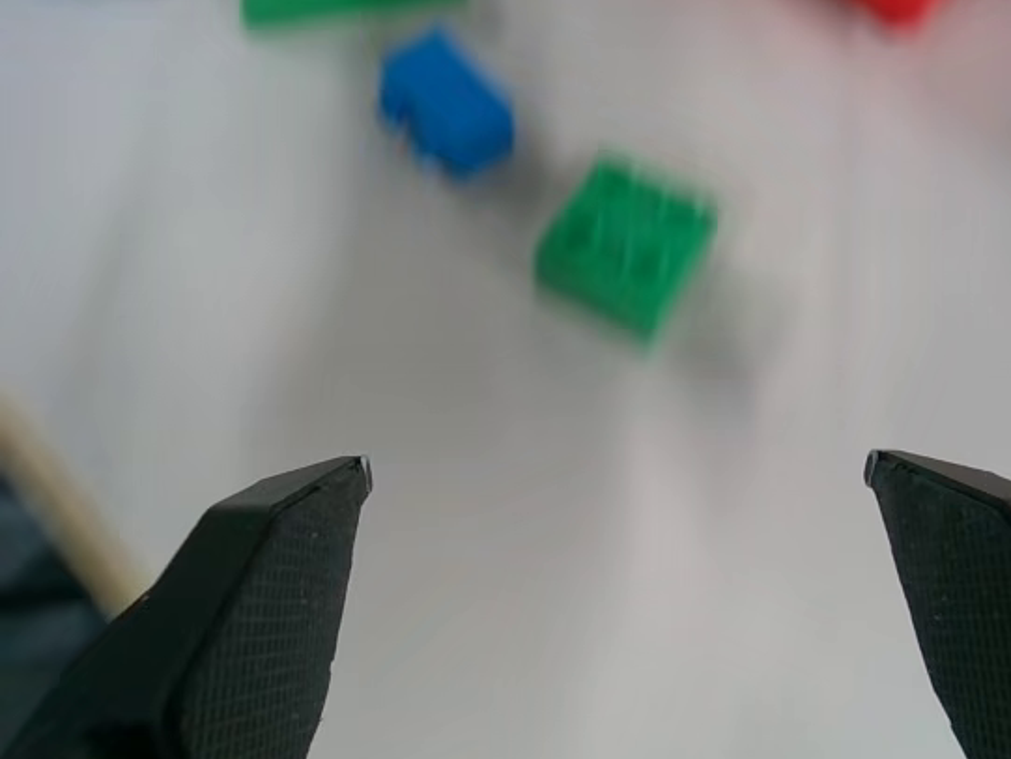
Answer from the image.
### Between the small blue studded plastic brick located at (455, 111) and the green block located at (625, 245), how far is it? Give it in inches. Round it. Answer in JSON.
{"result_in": 2}

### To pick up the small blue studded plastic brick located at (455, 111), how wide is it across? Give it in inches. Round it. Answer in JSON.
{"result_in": 1}

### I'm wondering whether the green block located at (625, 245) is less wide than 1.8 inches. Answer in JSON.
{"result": true}

